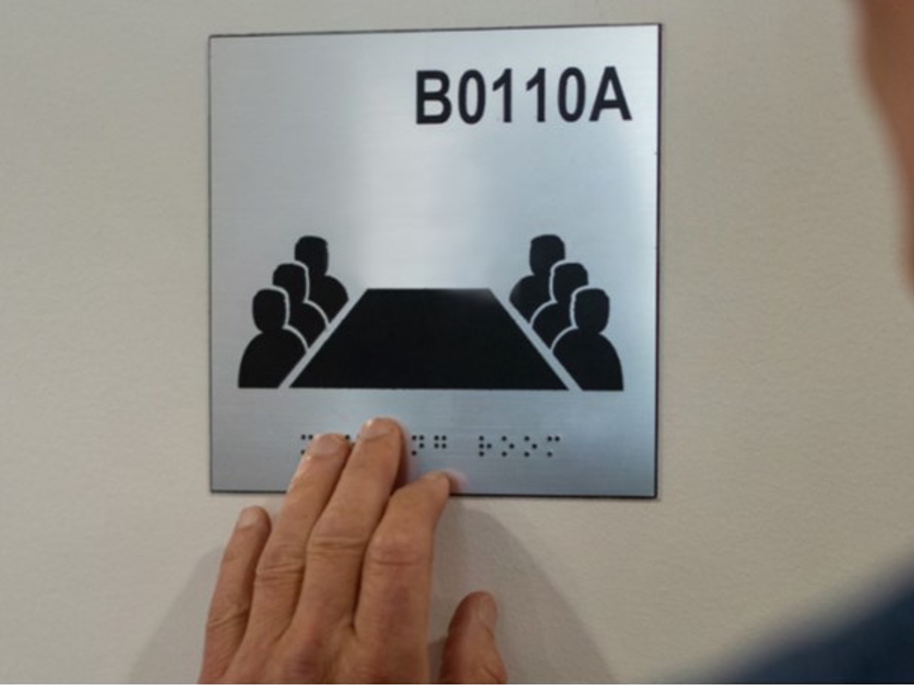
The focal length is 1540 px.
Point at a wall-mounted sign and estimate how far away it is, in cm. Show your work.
Location: (441, 252)
Opposite edges: (210, 62), (653, 428)
Size in the image = √((653 - 210)² + (428 - 62)²) = 575 px
Physical size ≈ 19.1 cm
Distance = focal length · physical size / size in the image = 1540 · 19.1 / 575 = 51.2 cm
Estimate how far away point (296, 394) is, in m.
0.519
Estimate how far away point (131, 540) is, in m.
0.522
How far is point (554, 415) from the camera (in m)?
0.510
